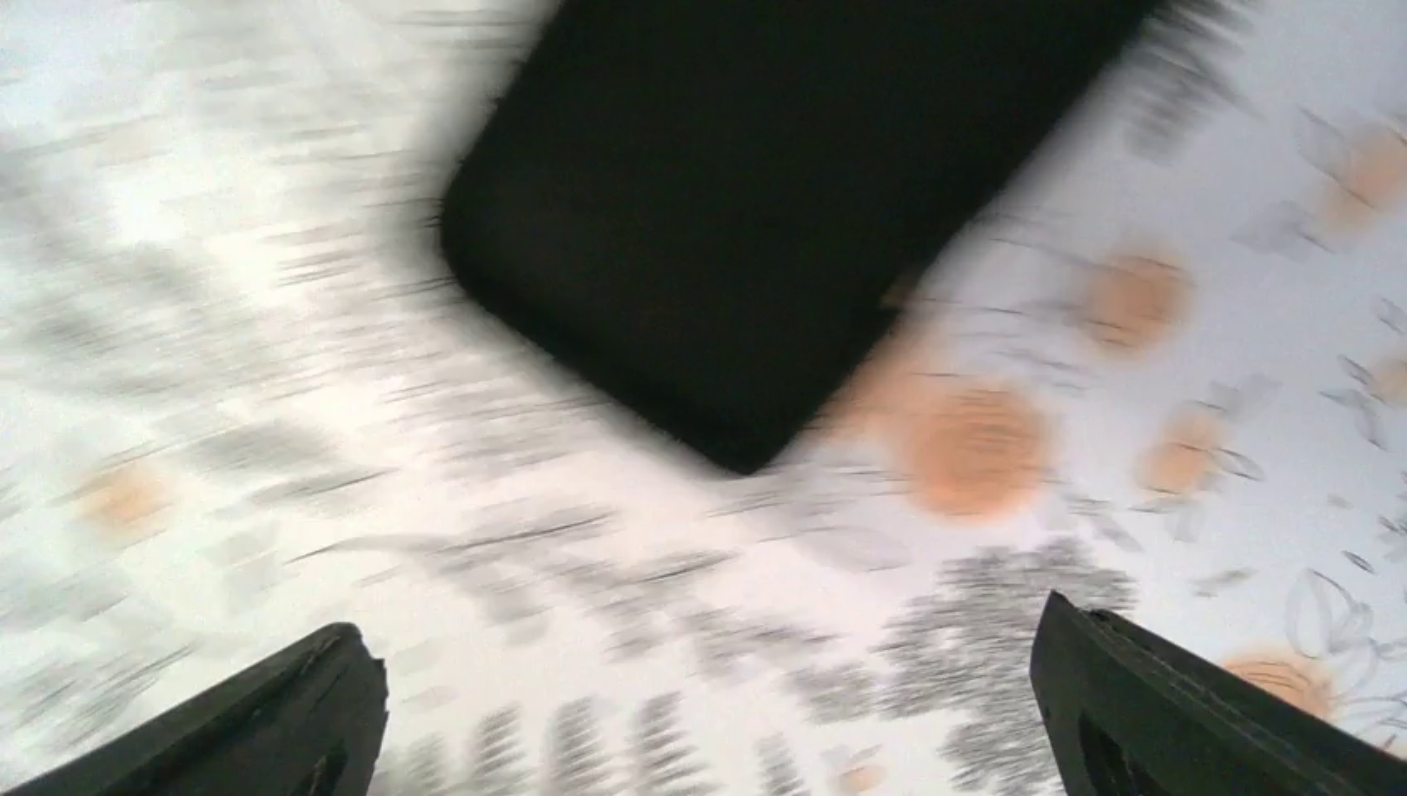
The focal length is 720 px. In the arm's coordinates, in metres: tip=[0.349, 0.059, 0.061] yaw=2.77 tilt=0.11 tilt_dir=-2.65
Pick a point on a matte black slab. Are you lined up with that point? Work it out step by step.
Matte black slab: at (780, 199)
Where the gripper would land: (704, 481)
Error right in the picture ~ 0.014 m
Error up in the picture ~ 0.056 m
Picture right, in the arm's axes = (cos(yaw), sin(yaw)) = (cos(2.77), sin(2.77)) = (-0.932, 0.363)
Picture up, in the arm's axes = (-sin(yaw), cos(yaw)) = (-0.363, -0.932)
Move = error right * picture right + error up * picture up = 0.014 * (-0.932, 0.363) + 0.056 * (-0.363, -0.932) = (-0.033, -0.047) m
Target = tip + move = (0.349, 0.059) + (-0.033, -0.047) = (0.316, 0.012) m
Distance to move = sqrt((-0.033)**2 + (-0.047)**2) = 0.057 m
Lined up (within 0.02 m)? 0.057 >= 0.02, so no
